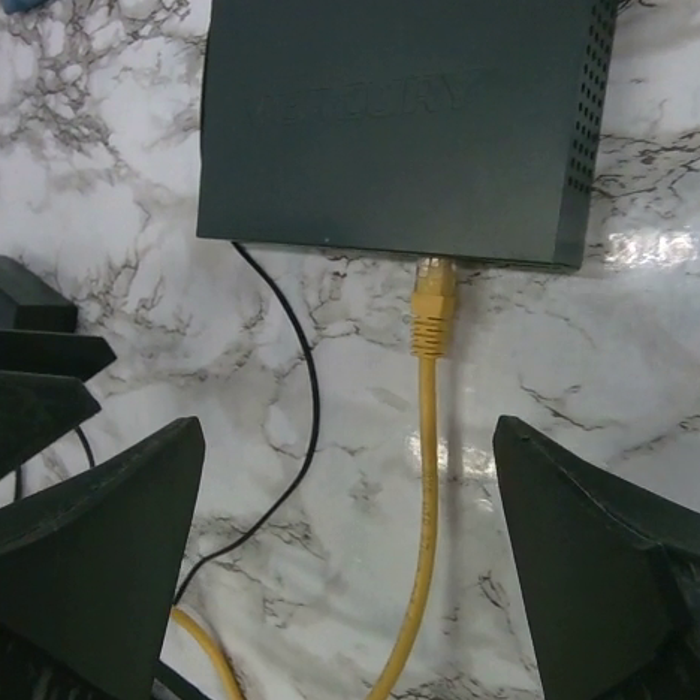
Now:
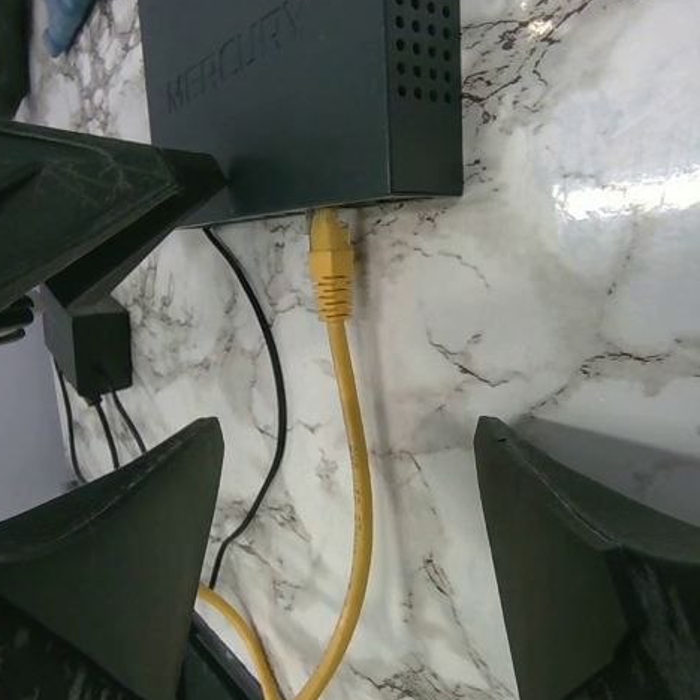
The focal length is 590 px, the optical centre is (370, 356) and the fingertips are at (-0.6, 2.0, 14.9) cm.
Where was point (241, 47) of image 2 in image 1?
[371, 94]
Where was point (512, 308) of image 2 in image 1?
[616, 369]
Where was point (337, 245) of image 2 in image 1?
[448, 291]
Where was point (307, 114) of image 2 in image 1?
[457, 175]
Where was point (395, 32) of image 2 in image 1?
[575, 133]
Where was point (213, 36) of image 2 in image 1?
[329, 73]
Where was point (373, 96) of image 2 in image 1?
[547, 181]
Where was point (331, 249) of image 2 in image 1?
[443, 294]
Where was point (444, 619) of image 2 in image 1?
[496, 630]
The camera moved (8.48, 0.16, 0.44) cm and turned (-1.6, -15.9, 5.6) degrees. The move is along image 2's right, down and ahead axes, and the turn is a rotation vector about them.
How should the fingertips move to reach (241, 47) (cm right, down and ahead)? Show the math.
In image 1: (371, 94)
Lens distortion: small
Corrected for the turn = (371, 94) rotated by (1.6, 15.9, -5.6) degrees = (512, 58)
Parallax in x = 512 − 241 = 271 px
Pixels from centre = 512 − 370 = 142 px
Depth = (focal length × move right − pixels from centre × move ahead) ÷ parallax = (590 × 8.48 − 142 × 0.44) ÷ 271 = (5003.2 − 62.48) ÷ 271 = 4940.72 ÷ 271 = 18.2 cm
Right of the camera = (x − centre x) × depth ÷ focal length = (241 − 370) × 18.2 ÷ 590 = -4.0 cm
Down from the camera = (y − centre y) × depth ÷ focal length = (47 − 356) × 18.2 ÷ 590 = -9.5 cm
From the fingertips = (right, down, depth) − fingertips = (-4.0, -9.5, 18.2) − (-0.6, 2.0, 14.9) = (-3.4, -11.5, 3.3) cm
Would the fingertips close on that exact spot? no
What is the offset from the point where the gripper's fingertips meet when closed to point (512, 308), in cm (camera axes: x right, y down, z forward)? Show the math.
In image 1: (616, 369)
Lens distortion: small
Corrected for the turn = (616, 369) rotated by (1.6, 15.9, -5.6) degrees = (839, 316)
Parallax in x = 839 − 512 = 327 px
Pixels from centre = 839 − 370 = 469 px
Depth = (focal length × move right − pixels from centre × move ahead) ÷ parallax = (590 × 8.48 − 469 × 0.44) ÷ 327 = (5003.2 − 206.36) ÷ 327 = 4796.84 ÷ 327 = 14.7 cm
Right of the camera = (x − centre x) × depth ÷ focal length = (512 − 370) × 14.7 ÷ 590 = 3.5 cm
Down from the camera = (y − centre y) × depth ÷ focal length = (308 − 356) × 14.7 ÷ 590 = -1.2 cm
From the fingertips = (right, down, depth) − fingertips = (3.5, -1.2, 14.7) − (-0.6, 2.0, 14.9) = (4.1, -3.2, -0.2) cm
Would the fingertips close on that exact spot? no
